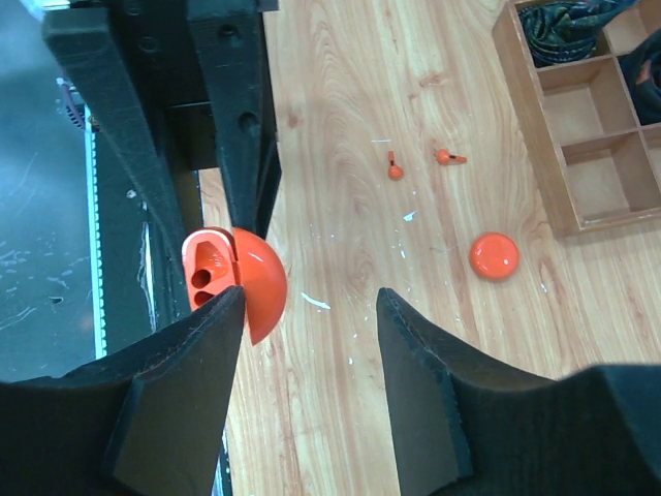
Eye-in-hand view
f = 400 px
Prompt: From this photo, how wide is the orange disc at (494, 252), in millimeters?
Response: 48 millimeters

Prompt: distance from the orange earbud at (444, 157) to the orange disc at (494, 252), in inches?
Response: 4.6 inches

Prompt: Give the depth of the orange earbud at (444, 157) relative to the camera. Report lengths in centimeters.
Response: 44.3 centimeters

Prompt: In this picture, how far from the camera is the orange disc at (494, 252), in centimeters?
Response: 41.1 centimeters

